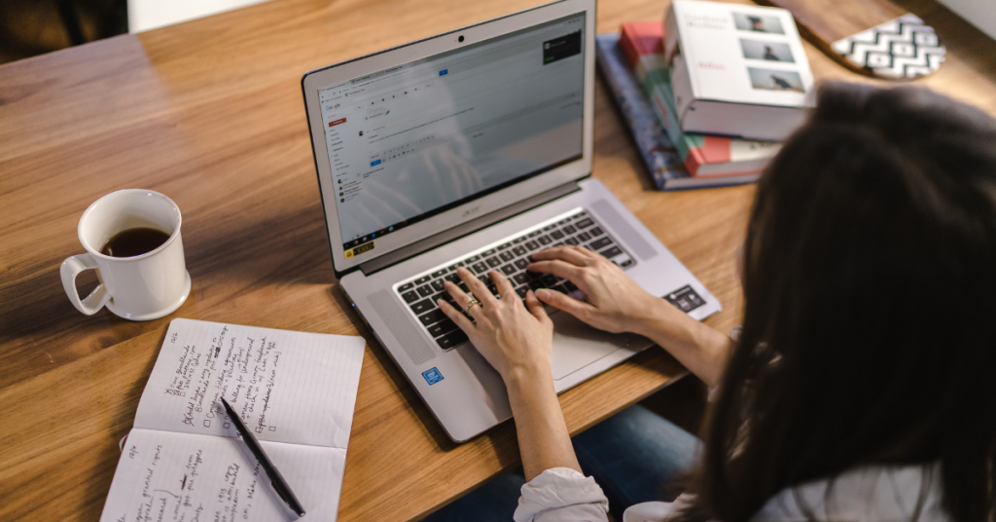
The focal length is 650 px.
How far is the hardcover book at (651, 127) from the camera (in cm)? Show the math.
Edges: (598, 34), (750, 183)
Physical size parallel to the image plane ≈ 36.7 cm
Size in the image = sqrt((750 - 598)^2 + (183 - 34)^2) = 213 px
Depth = focal length * physical size / size in the image = 650 * 36.7 / 213 = 112.0 cm
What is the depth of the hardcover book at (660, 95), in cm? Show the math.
Edges: (622, 25), (763, 169)
Physical size parallel to the image plane ≈ 32.9 cm
Size in the image = sqrt((763 - 622)^2 + (169 - 25)^2) = 202 px
Depth = focal length * physical size / size in the image = 650 * 32.9 / 202 = 105.9 cm
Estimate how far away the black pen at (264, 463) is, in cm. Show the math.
Edges: (220, 398), (302, 516)
Physical size parallel to the image plane ≈ 14.7 cm
Size in the image = sqrt((302 - 220)^2 + (516 - 398)^2) = 144 px
Depth = focal length * physical size / size in the image = 650 * 14.7 / 144 = 66.4 cm
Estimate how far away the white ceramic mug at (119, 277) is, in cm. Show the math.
Edges: (133, 188), (134, 321)
Physical size parallel to the image plane ≈ 15.7 cm
Size in the image = sqrt((134 - 133)^2 + (321 - 188)^2) = 133 px
Depth = focal length * physical size / size in the image = 650 * 15.7 / 133 = 76.7 cm
